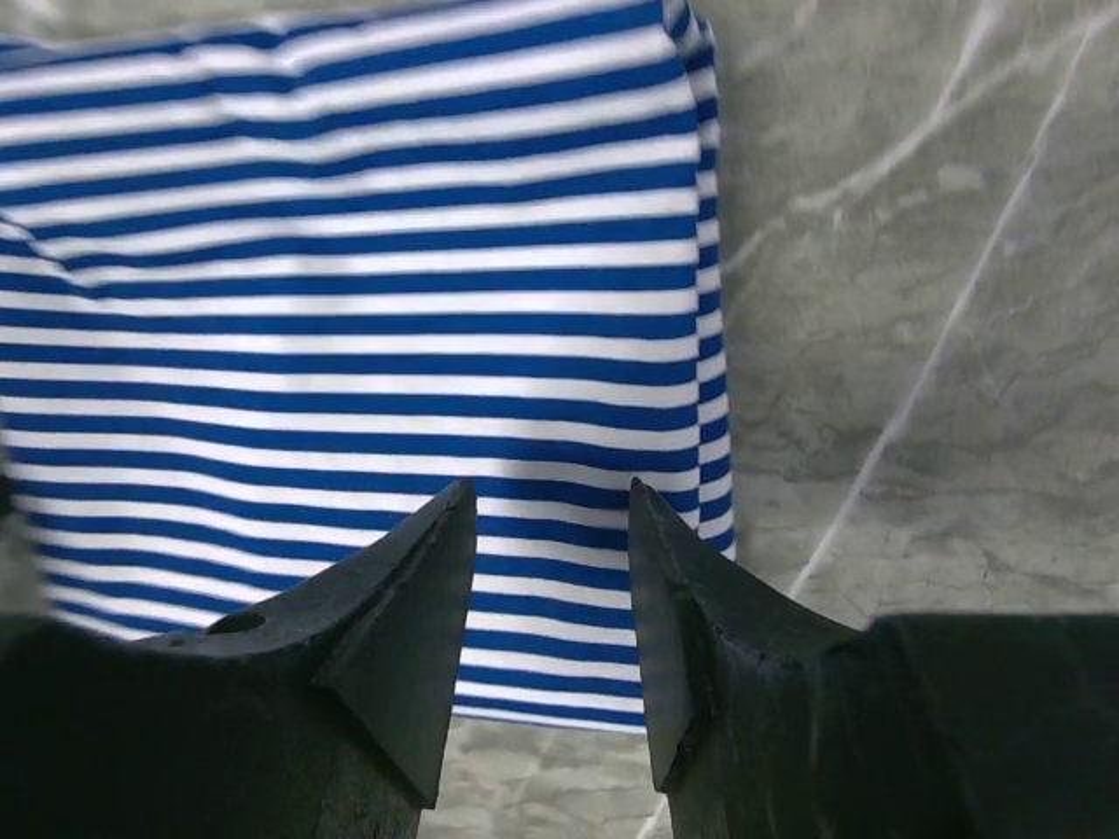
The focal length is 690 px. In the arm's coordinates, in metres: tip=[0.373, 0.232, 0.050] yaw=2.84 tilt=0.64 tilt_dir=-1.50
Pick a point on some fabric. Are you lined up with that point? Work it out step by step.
Fabric: pixel (336, 266)
Where the gripper would land if lowered vertically: (568, 476)
Gap right in the image ≈ -0.058 m
Gap up in the image ≈ 0.048 m
Image right, in the arm's axes = (cos(yaw), sin(yaw)) = (cos(2.84), sin(2.84)) = (-0.955, 0.297)
Image up, in the arm's axes = (-sin(yaw), cos(yaw)) = (-0.297, -0.955)
Move = gap right * image right + gap up * image up = -0.058 * (-0.955, 0.297) + 0.048 * (-0.297, -0.955) = (0.041, -0.063) m
Goal = tip + move = (0.373, 0.232) + (0.041, -0.063) = (0.414, 0.169) m
Length of the move = sqrt(0.041^2 + (-0.063)^2) = 0.075 m
Lined up (within 0.02 m)? 0.075 >= 0.02, so no
